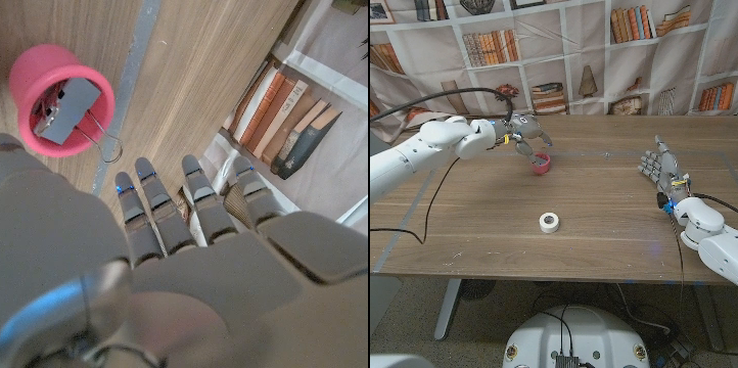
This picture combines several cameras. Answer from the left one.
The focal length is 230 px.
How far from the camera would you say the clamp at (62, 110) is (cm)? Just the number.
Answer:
15.0
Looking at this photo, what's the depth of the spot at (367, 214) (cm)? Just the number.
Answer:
35.4
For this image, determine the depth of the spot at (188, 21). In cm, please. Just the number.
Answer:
22.7
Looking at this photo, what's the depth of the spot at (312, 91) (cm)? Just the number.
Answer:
35.2
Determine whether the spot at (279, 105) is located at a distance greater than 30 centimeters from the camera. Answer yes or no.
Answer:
Yes
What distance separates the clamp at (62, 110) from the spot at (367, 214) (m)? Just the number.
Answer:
0.404
